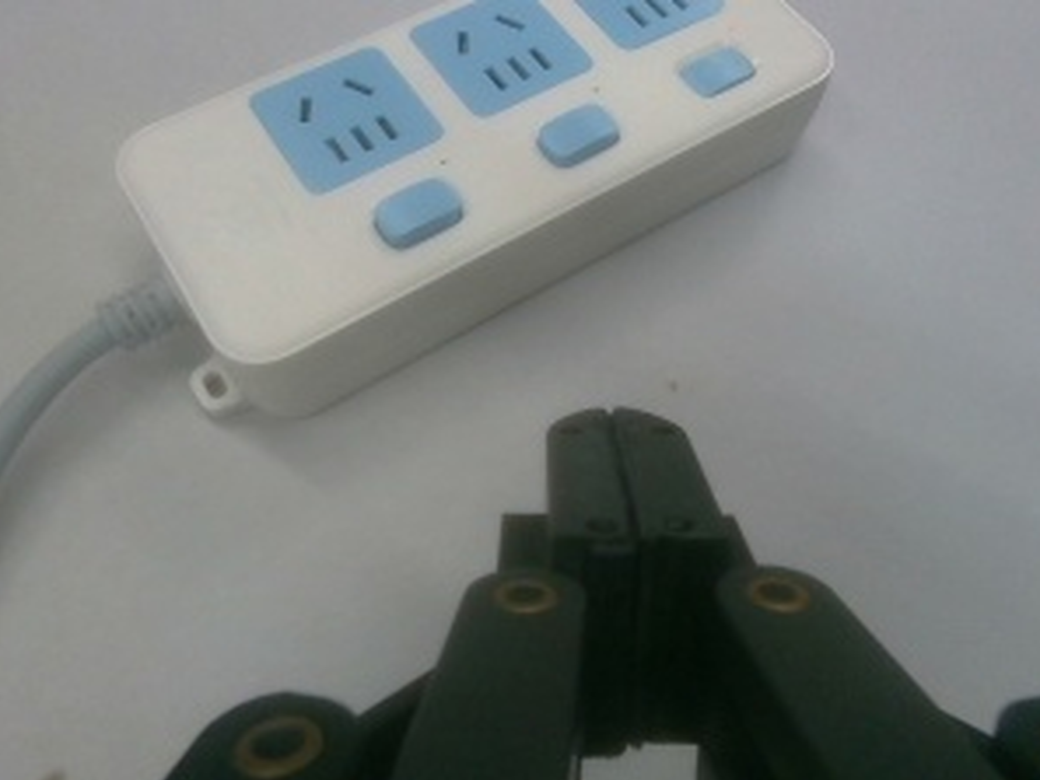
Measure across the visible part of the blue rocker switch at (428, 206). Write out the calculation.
Physical size ≈ 2.0 cm
Edge pixels: (376, 233), (458, 192)
Size in the image = √((458 - 376)² + (233 - 192)²) = 92 px
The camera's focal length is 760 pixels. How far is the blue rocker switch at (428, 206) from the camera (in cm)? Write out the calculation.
Depth = focal length × physical size / size in the image = 760 × 2.0 / 92 = 16.5 cm
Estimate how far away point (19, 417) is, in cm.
16.0
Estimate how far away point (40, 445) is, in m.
0.17
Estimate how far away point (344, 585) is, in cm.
16.2
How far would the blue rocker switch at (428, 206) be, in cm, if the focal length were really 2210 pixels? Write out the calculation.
Depth = focal length × physical size / size in the image = 2210 × 2.0 / 92 = 48.0 cm
